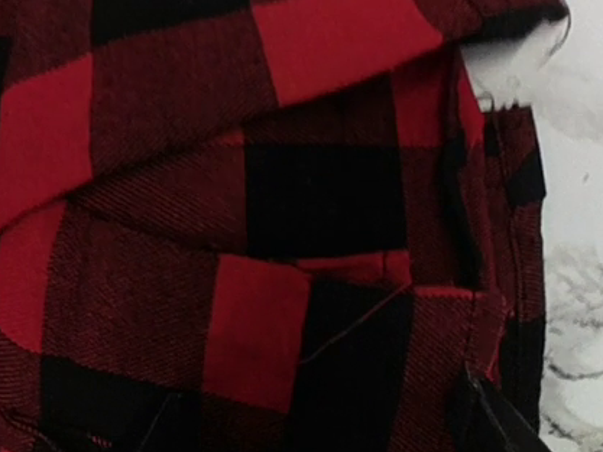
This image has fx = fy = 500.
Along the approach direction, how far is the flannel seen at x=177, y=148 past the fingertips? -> 0.029 metres.
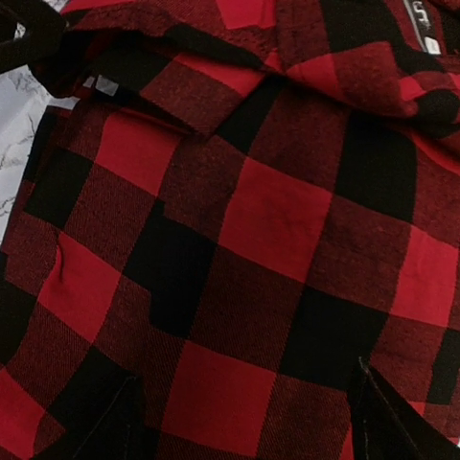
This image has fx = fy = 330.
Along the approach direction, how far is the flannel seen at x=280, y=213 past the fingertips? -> 0.057 metres.
